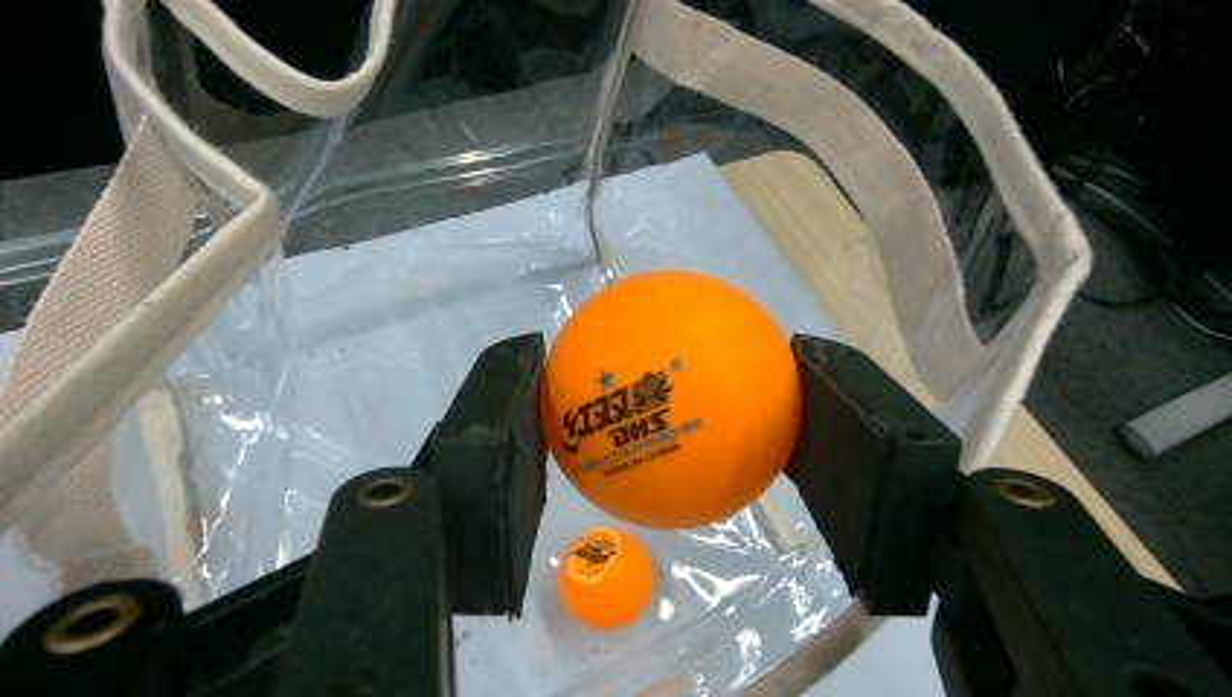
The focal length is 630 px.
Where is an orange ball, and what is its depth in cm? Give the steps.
Pixel: (605, 579)
Endpoints: (605, 530), (605, 628)
Size in the image = 628 − 530 = 98 px
Real size ≈ 3.8 cm
Distance from the camera = focal length × real size / size in the image = 630 × 3.8 / 98 = 24.4 cm
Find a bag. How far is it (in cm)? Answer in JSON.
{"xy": [355, 225], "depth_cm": 36.2}
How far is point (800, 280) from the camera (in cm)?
39.7
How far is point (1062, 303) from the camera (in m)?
0.121
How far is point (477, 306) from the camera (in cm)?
35.0
